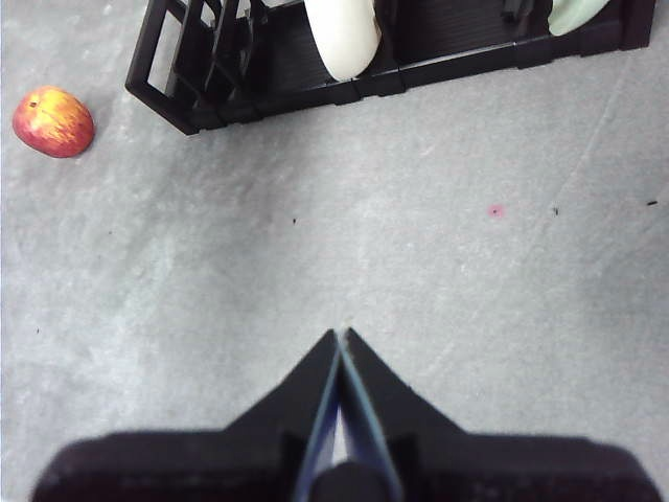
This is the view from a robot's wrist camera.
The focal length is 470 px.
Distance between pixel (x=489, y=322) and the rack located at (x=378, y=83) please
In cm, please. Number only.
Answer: 20.9
